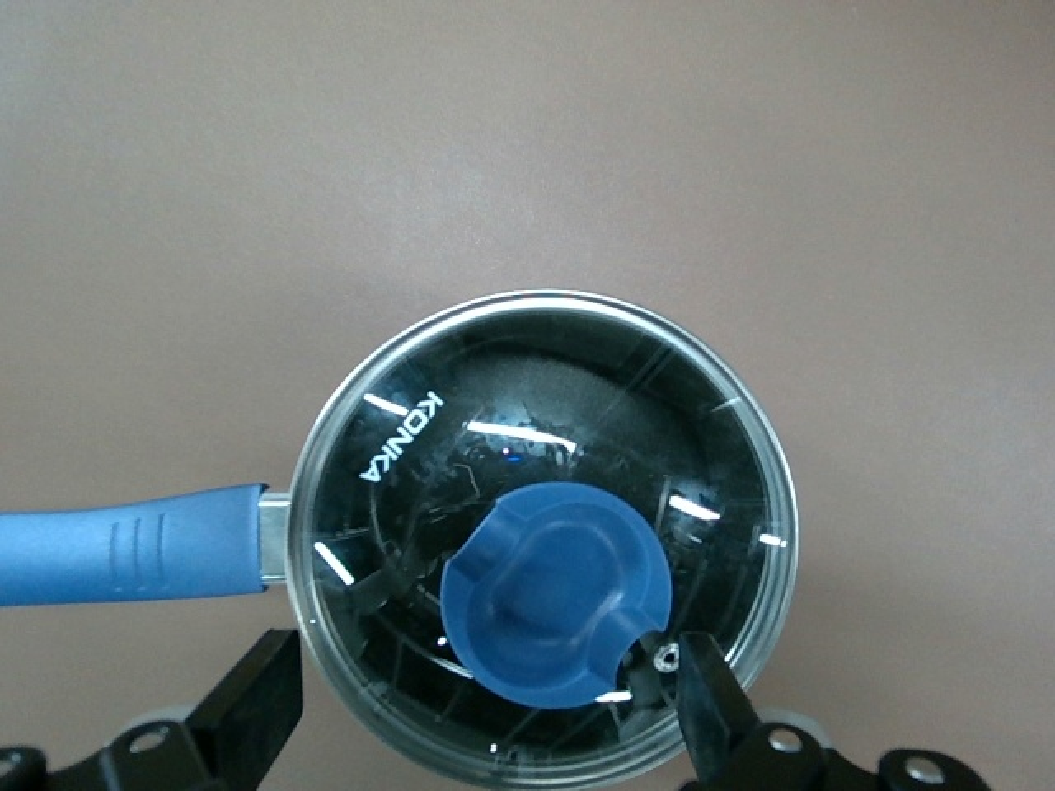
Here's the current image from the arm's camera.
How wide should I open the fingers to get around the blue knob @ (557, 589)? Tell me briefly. For the blue knob @ (557, 589), the width is 2.0 inches.
